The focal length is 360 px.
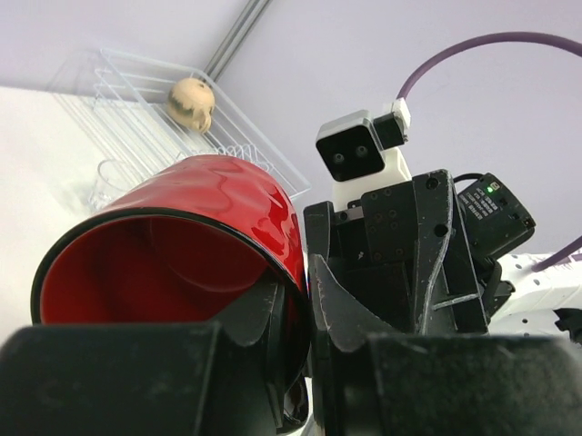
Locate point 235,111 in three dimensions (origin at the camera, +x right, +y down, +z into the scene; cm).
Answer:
(-15.4, -27.2, 89.8)

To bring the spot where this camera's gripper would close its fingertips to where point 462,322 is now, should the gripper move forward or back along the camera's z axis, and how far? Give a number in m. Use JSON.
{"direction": "forward", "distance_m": 0.049}

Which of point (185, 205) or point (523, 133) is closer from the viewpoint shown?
point (185, 205)

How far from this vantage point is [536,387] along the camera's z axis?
0.098 ft

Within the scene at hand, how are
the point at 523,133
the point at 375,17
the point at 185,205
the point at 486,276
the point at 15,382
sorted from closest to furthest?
the point at 15,382 < the point at 185,205 < the point at 486,276 < the point at 523,133 < the point at 375,17

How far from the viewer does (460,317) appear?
199 mm

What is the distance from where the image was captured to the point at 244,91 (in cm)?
88.9

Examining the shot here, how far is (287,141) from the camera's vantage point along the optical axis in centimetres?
86.8

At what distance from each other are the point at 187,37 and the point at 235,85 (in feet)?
0.542

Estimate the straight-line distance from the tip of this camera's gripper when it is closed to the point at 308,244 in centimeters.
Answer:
9.2

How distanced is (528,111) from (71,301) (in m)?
0.783

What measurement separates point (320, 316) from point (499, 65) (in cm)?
76.3

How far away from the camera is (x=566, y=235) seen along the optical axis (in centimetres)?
68.0

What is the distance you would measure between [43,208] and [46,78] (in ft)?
0.957

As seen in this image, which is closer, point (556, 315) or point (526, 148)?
point (556, 315)

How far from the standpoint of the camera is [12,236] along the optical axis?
1.349ft

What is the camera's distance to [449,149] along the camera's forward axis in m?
0.730

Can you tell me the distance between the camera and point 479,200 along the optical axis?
27.6 cm

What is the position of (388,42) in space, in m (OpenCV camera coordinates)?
(0.194, -0.367, 0.734)

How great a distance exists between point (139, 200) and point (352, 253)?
0.175 m

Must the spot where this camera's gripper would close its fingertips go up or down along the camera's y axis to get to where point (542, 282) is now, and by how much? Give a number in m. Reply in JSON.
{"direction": "down", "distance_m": 0.046}

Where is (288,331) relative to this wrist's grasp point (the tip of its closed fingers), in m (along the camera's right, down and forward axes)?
(-0.003, 0.017, -0.036)

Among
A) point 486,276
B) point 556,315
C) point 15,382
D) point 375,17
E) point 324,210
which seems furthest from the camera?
point 375,17

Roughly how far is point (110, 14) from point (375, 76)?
0.514m

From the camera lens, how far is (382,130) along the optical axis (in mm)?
250

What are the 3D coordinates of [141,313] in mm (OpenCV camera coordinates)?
(-66, 41, 151)
